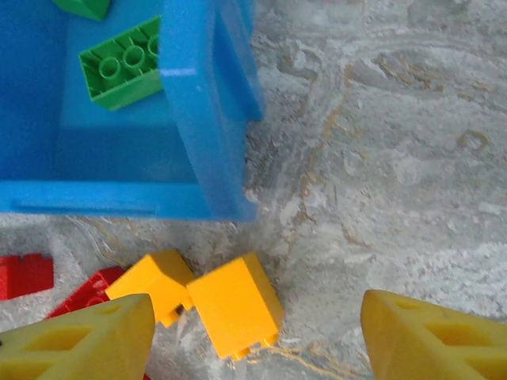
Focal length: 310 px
If a divider were set up midway between the green brick near <122, 75> and the small red plastic brick near <27, 275>, which compartment would the small red plastic brick near <27, 275> end up in, from the camera's view: right or left?
[A] left [B] right
[A]
If a loop walks image rows from top to bottom, which of the green brick near <122, 75> or the small red plastic brick near <27, 275> does it hit last?
[A] the green brick [B] the small red plastic brick
[B]
If objects are stored in an array ordered by image column, with index 0 at the left, which gets the last index: the green brick near <122, 75> or the small red plastic brick near <27, 275>?
[A] the small red plastic brick [B] the green brick
[B]
In a Cartesian frame with y pointing up over the image, would subtracting the y of the green brick near <122, 75> from the y of the small red plastic brick near <27, 275> give a negative or positive number?
[A] negative [B] positive
[A]
